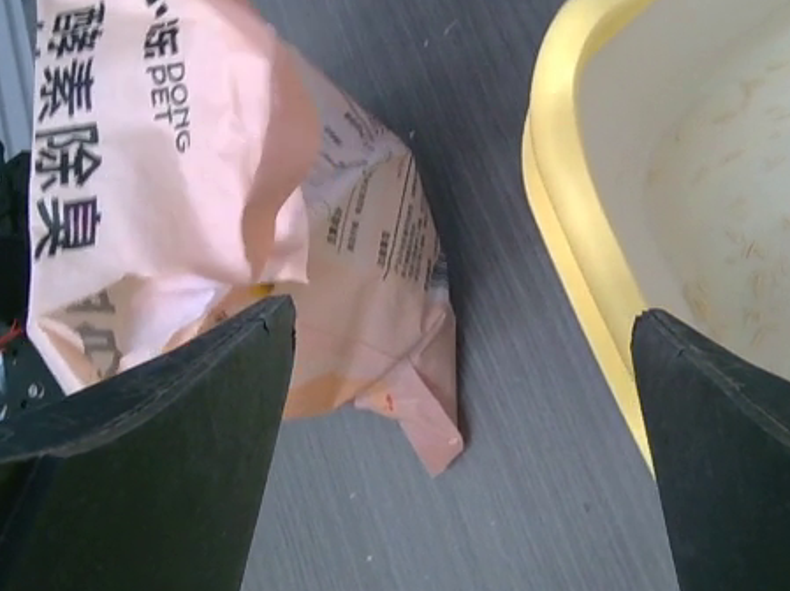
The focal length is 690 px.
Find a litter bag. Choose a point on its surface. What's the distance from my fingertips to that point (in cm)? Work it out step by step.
Where the fingertips would meet: at (461, 316), depth ≈ 14.9 cm
Litter bag: at (208, 180), depth ≈ 22.8 cm
Ahead = object depth - fingertip depth = 22.8 - 14.9 = 7.9 cm
Right of the fingertips ≈ -8.5 cm
Down from the fingertips ≈ -3.5 cm
Straight-line distance = √(ahead² + right² + down²) = √(7.9² + (-8.5)² + (-3.5)²) = 12.1 cm
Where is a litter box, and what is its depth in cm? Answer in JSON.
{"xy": [778, 141], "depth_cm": 32.3}
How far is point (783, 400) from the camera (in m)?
0.092
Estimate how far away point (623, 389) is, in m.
0.254
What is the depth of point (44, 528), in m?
0.065
